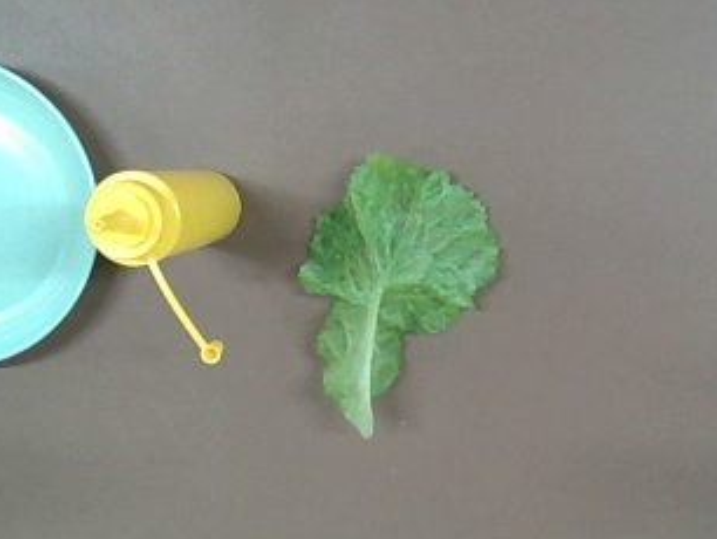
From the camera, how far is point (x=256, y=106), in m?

The camera is 0.586 meters from point (x=256, y=106).

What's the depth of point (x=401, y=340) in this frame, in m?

Its depth is about 0.595 meters.

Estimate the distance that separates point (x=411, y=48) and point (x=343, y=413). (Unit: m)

Looks like 0.243 meters.

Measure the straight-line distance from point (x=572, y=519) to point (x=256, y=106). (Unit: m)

My estimate is 0.342 meters.

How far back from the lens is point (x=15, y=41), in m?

About 0.597 meters.

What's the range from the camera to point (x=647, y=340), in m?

It's 0.578 meters away.

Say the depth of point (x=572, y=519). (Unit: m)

It's roughly 0.598 meters from the lens.

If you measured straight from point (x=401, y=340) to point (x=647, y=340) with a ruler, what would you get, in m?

Best guess: 0.161 meters.

